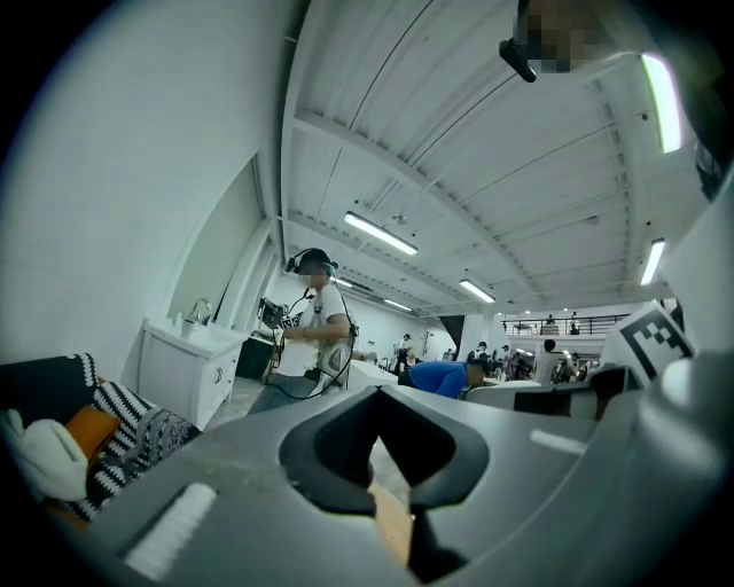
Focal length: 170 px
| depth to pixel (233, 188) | 4.1 feet |
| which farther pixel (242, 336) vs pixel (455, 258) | Pixel (455, 258) |
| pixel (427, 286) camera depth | 12.7 feet |
